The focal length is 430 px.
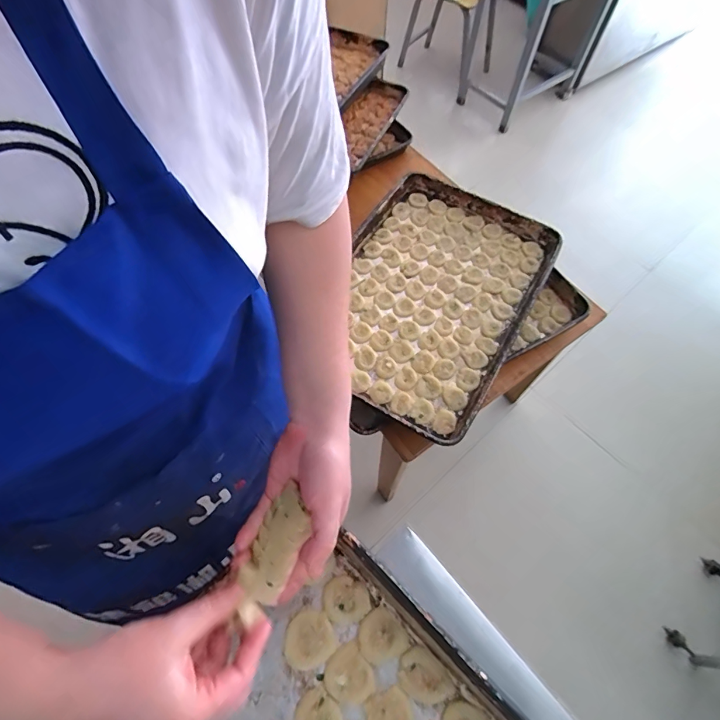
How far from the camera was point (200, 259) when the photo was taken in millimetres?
203

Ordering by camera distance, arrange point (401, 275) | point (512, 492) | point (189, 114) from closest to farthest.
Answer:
point (189, 114) → point (401, 275) → point (512, 492)

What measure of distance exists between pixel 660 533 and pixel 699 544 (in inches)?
3.80

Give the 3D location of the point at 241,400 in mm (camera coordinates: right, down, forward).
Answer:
(-106, 36, 383)

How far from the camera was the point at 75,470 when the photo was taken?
0.940 ft

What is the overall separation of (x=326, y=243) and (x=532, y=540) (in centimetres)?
146.7

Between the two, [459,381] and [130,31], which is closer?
[130,31]

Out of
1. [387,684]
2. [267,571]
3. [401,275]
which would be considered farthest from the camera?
[401,275]

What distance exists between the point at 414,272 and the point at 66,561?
0.80 meters

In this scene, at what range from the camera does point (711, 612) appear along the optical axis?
1.18 m

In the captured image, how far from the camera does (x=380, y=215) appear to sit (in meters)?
1.03

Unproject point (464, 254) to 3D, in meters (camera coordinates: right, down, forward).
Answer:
(0.245, -0.246, 0.999)

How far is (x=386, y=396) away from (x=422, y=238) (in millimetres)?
429

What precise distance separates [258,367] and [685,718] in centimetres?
150.8

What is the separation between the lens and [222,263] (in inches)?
8.47

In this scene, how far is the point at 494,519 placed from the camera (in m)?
1.54

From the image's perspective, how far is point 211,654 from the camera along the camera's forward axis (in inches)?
13.19

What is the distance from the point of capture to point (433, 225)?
1.03m

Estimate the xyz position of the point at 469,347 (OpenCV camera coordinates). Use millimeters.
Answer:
(224, -26, 874)

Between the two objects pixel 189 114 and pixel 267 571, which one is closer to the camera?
pixel 189 114

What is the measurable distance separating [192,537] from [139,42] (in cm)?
41.6

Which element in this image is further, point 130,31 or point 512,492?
point 512,492

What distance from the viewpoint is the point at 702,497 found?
53.94 inches
